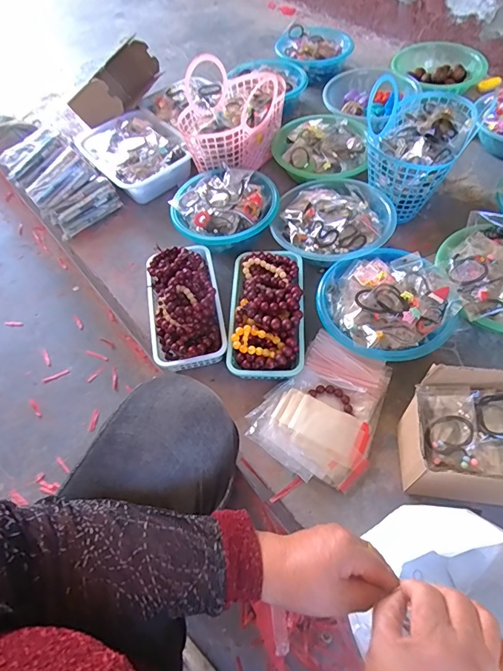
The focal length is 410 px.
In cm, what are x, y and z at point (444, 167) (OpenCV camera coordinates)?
(35.3, -30.8, 75.8)

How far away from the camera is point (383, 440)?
0.65 meters

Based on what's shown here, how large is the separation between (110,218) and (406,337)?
0.72 m

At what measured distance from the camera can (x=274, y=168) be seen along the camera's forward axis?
0.98 meters

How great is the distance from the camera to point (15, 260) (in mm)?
1212

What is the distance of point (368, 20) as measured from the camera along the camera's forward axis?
134.5 cm

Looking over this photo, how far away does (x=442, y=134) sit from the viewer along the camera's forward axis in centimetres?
81.6

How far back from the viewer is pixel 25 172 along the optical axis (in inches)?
39.38

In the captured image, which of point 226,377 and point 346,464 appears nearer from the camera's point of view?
point 346,464

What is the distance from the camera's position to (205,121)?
94.1 cm

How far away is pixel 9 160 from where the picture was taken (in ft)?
3.49

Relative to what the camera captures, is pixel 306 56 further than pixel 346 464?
Yes

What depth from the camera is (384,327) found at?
26.45 inches

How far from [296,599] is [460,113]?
37.49 inches

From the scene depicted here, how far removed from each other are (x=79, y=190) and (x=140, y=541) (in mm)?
863

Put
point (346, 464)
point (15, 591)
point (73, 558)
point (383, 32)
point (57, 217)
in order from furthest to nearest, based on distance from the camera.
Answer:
point (383, 32) > point (57, 217) > point (346, 464) > point (73, 558) > point (15, 591)

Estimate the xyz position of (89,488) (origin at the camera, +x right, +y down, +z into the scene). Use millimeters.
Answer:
(-151, 143, 386)

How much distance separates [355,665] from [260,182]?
885 millimetres

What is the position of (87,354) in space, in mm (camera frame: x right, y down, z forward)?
(-404, 47, 1022)

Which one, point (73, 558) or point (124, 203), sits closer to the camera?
point (73, 558)

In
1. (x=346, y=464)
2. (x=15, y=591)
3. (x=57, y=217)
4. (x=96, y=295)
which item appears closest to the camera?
(x=15, y=591)

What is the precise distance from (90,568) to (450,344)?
64.8 cm

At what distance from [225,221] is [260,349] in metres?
0.30
